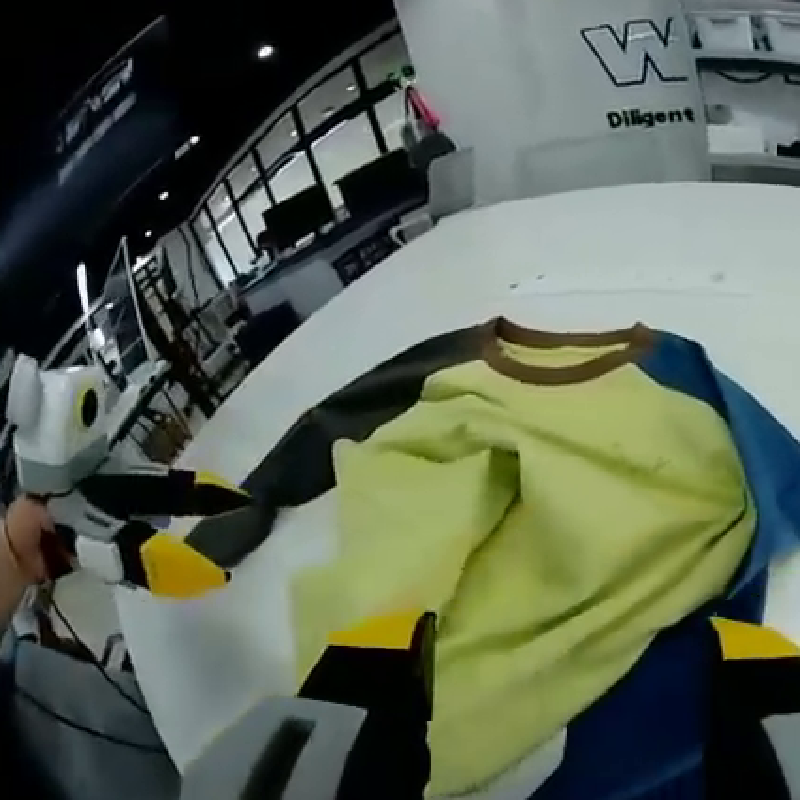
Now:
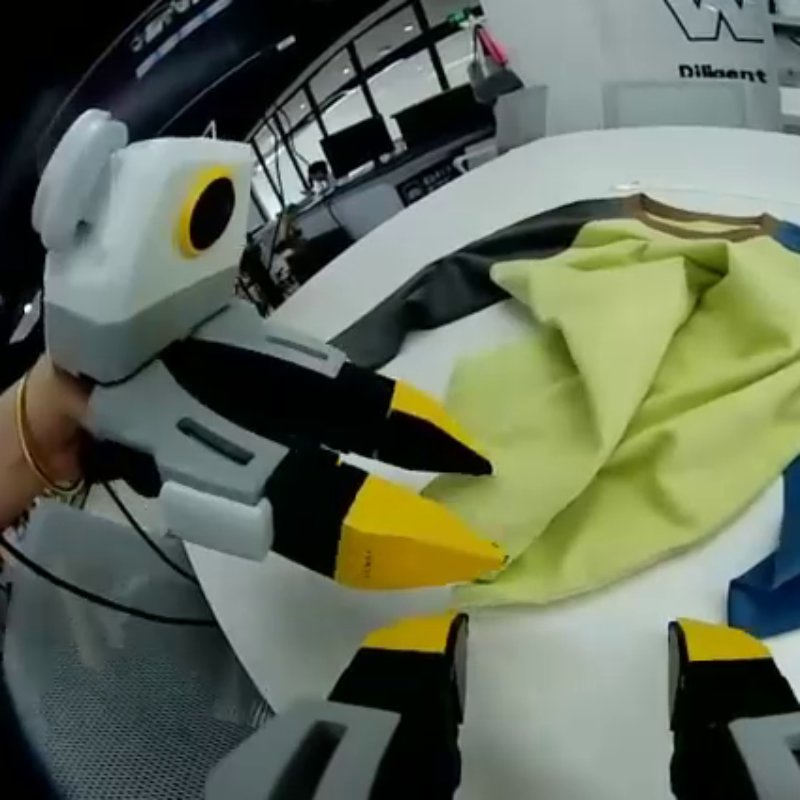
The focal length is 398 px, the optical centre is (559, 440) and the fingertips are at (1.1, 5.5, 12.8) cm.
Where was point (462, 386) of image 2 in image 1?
[298, 602]
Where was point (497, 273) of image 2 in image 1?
[335, 452]
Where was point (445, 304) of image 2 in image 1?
[310, 473]
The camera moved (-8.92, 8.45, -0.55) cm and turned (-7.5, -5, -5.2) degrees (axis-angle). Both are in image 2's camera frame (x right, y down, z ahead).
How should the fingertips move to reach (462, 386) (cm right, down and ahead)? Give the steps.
Same point in image 1: (298, 602)
Lens distortion: too large to triangulate
Depth ≈ 20.6 cm
Right of the camera ≈ -5.2 cm
Down from the camera ≈ -2.8 cm
From the fingertips = (right, down, depth) - fingertips = (-5.2, -2.8, 20.6) - (1.1, 5.5, 12.8) = (-6.3, -8.3, 7.8) cm
Would the fingertips close on that exact spot? no
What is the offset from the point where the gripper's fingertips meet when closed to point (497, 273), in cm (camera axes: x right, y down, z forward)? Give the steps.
Same point in image 1: (335, 452)
Lens distortion: too large to triangulate
Depth ≈ 26.1 cm
Right of the camera ≈ -4.3 cm
Down from the camera ≈ -11.8 cm
From the fingertips = (right, down, depth) - fingertips = (-4.3, -11.8, 26.1) - (1.1, 5.5, 12.8) = (-5.4, -17.3, 13.3) cm
Would the fingertips close on that exact spot? no
